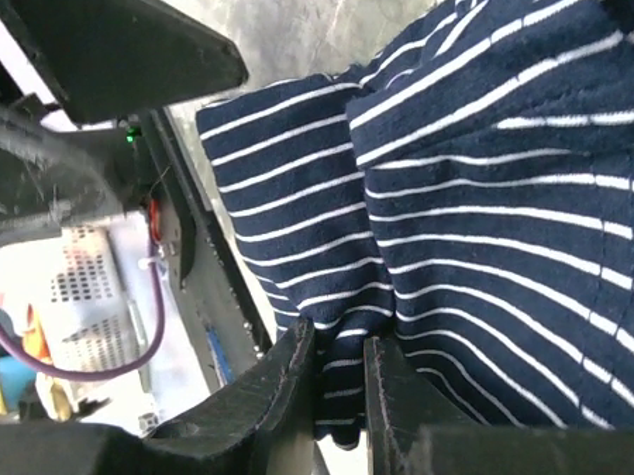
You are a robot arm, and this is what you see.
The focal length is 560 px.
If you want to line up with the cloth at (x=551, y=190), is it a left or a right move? Right for the cloth at (x=551, y=190).
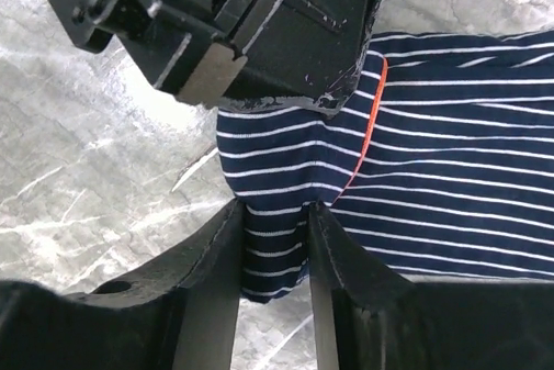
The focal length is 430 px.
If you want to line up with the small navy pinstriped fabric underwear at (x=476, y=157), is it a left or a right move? Right for the small navy pinstriped fabric underwear at (x=476, y=157).
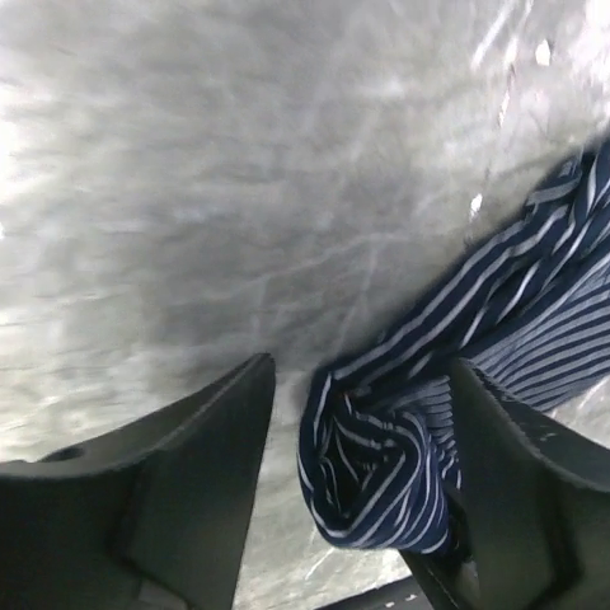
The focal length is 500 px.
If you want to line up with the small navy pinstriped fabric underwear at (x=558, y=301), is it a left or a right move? Right for the small navy pinstriped fabric underwear at (x=558, y=301).
